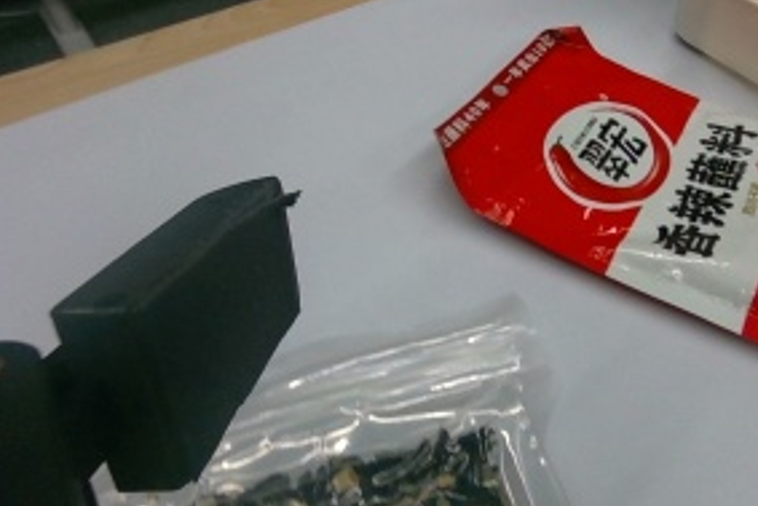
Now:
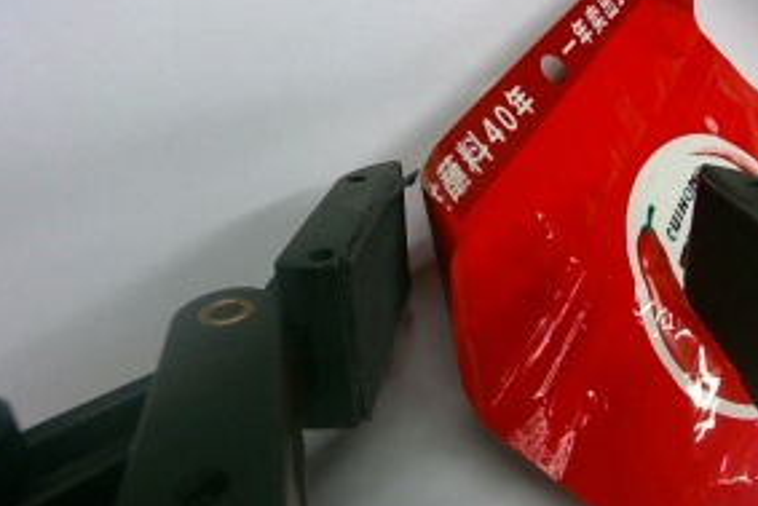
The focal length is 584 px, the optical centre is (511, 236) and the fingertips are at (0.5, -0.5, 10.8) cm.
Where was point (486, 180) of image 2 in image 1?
[467, 134]
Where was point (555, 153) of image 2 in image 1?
[503, 121]
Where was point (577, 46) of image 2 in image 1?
[513, 79]
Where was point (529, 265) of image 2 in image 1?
[490, 162]
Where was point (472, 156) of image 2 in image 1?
[460, 126]
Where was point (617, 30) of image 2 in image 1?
[538, 67]
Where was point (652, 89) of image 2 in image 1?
[562, 87]
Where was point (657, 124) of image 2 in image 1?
[566, 102]
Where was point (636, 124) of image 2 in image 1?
[552, 104]
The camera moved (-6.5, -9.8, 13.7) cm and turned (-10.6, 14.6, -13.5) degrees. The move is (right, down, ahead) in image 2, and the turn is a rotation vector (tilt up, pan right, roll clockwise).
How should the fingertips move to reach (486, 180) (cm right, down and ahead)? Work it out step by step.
In image 1: (467, 134)
Lens distortion: small
Corrected for the turn = (467, 134) rotated by (10.6, -14.6, 13.5) degrees = (347, -17)
Shift in y = -17 − 180 = -197 px
Pixels from centre = -17 − 236 = -253 px
Depth = (focal length × move down − pixels from centre × move ahead) / shift = (584 × (-9.8) − (-253) × 13.7) / (-197) = (-5723.2 − (-3466.1)) / (-197) = -2257.1 / (-197) = 11.5 cm
Right of the camera = (x − centre x) × depth / focal length = (486 − 511) × 11.5 / 584 = -0.5 cm
Down from the camera = (y − centre y) × depth / focal length = (180 − 236) × 11.5 / 584 = -1.1 cm
From the fingertips = (right, down, depth) − fingertips = (-0.5, -1.1, 11.5) − (0.5, -0.5, 10.8) = (-1.0, -0.6, 0.7) cm
Between the fingers? maybe
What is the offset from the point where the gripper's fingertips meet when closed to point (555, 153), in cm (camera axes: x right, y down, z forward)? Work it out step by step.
In image 1: (503, 121)
Lens distortion: small
Corrected for the turn = (503, 121) rotated by (10.6, -14.6, 13.5) degrees = (390, -19)
Shift in y = -19 − 153 = -172 px
Pixels from centre = -19 − 236 = -255 px
Depth = (focal length × move down − pixels from centre × move ahead) / shift = (584 × (-9.8) − (-255) × 13.7) / (-172) = (-5723.2 − (-3493.5)) / (-172) = -2229.7 / (-172) = 13.0 cm
Right of the camera = (x − centre x) × depth / focal length = (555 − 511) × 13.0 / 584 = 1.0 cm
Down from the camera = (y − centre y) × depth / focal length = (153 − 236) × 13.0 / 584 = -1.8 cm
From the fingertips = (right, down, depth) − fingertips = (1.0, -1.8, 13.0) − (0.5, -0.5, 10.8) = (0.5, -1.3, 2.2) cm
Between the fingers? no
